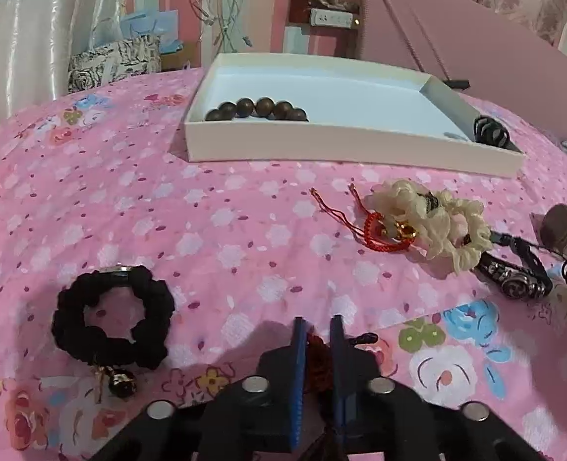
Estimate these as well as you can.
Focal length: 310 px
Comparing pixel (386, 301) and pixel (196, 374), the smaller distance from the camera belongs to pixel (196, 374).
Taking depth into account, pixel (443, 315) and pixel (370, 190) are 10.9 centimeters apart.
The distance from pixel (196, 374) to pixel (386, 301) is 9.9 centimeters.
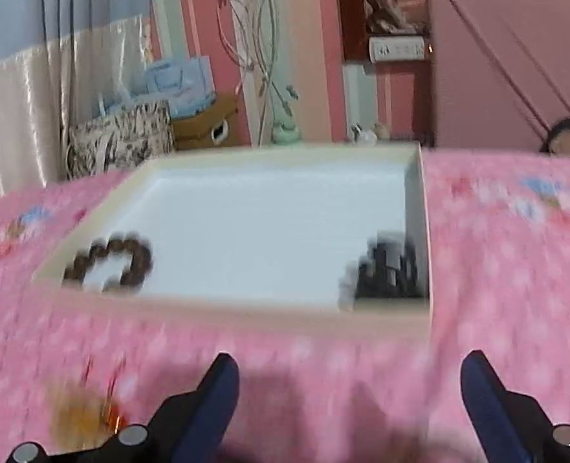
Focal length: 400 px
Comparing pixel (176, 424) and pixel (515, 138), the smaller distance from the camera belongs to pixel (176, 424).
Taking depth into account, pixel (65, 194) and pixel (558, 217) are 59.9 centimeters apart.
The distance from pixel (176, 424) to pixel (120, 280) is 25.6 centimeters.
